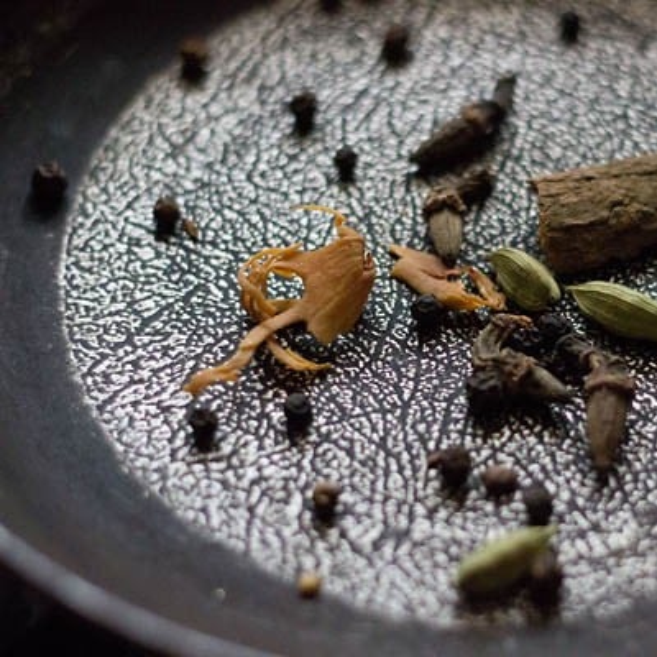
### How wide must the gripper open to fit around the clove @ x=601, y=398 in mm? Answer in a sentence.
The clove @ x=601, y=398 is approximately 6 millimetres in width.

